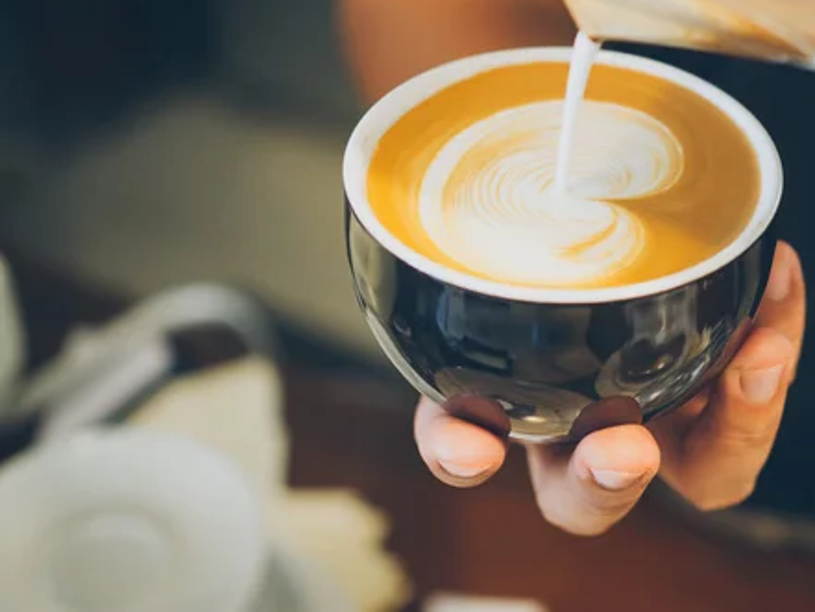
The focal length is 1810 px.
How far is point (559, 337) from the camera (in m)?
0.39
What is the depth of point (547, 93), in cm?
48.2
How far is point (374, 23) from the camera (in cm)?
65.4
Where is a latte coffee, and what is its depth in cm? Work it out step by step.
Location: (614, 180)
Edges: (366, 172), (762, 176)
Size in pixels = sqrt((762 - 366)^2 + (176 - 172)^2) = 396 px
True size ≈ 10.0 cm
Distance from the camera = focal length * true size / size in pixels = 1810 * 10.0 / 396 = 45.7 cm
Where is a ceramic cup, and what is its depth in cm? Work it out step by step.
Location: (555, 326)
Edges: (355, 281), (751, 315)
Size in pixels = sqrt((751 - 355)^2 + (315 - 281)^2) = 397 px
True size ≈ 8.9 cm
Distance from the camera = focal length * true size / size in pixels = 1810 * 8.9 / 397 = 40.6 cm
